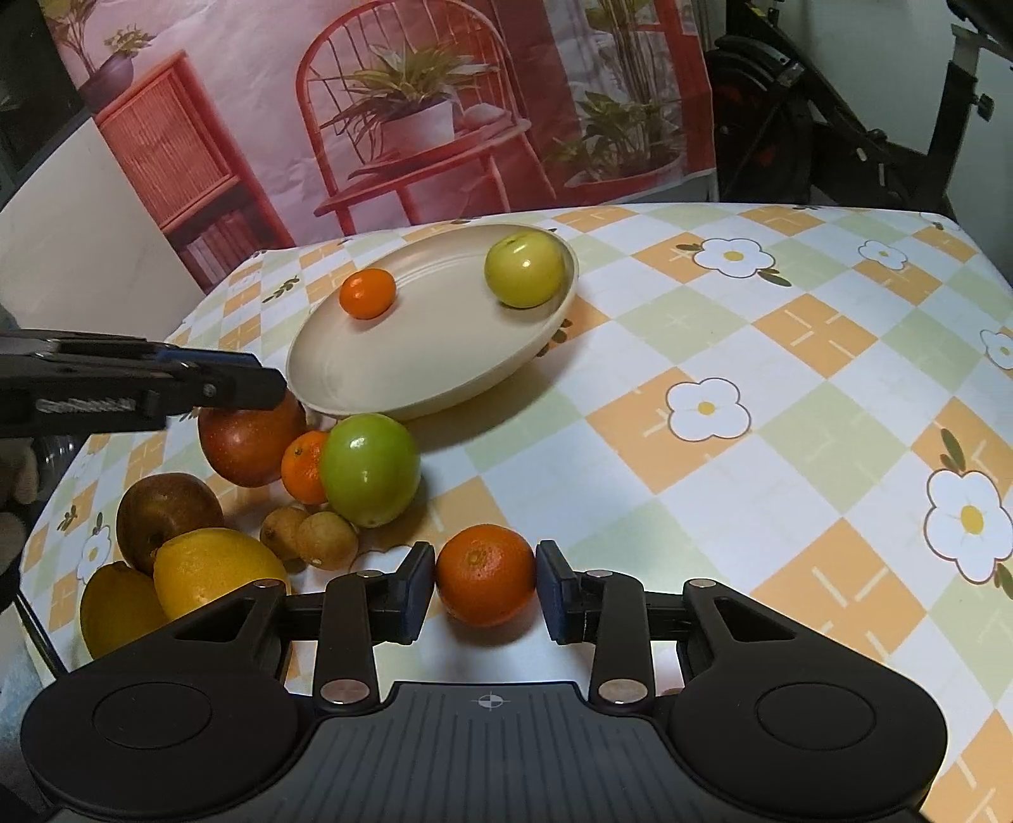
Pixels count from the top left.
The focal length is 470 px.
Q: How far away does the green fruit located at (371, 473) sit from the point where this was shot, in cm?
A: Estimated at 19.1 cm.
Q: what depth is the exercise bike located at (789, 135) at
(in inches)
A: Looks like 30.2 in.
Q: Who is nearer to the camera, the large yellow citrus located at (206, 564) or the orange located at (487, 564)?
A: The orange is nearer the lens.
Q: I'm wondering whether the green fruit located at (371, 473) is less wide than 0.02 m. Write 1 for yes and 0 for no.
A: 0
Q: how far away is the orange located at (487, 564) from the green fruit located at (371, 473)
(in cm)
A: Approximately 7.6 cm.
